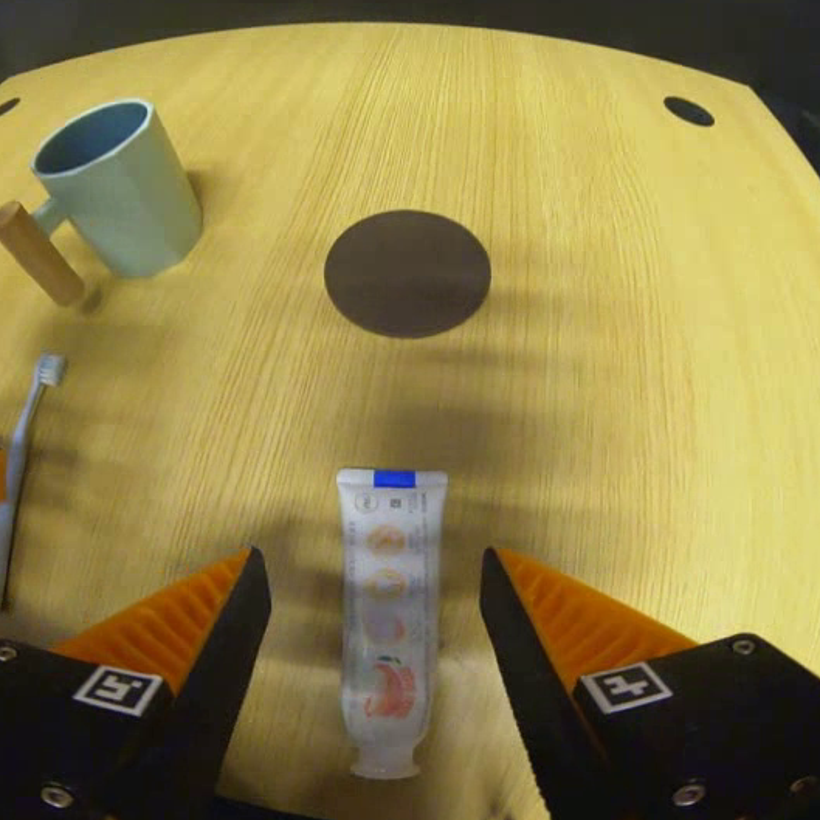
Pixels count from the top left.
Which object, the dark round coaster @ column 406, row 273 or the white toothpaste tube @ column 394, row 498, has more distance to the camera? The dark round coaster, by depth.
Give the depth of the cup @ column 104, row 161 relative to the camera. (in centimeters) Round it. About 18 centimeters.
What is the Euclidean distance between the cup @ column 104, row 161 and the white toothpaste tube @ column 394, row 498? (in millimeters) approx 201 millimeters
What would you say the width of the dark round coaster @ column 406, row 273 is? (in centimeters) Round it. Just about 8 centimeters.
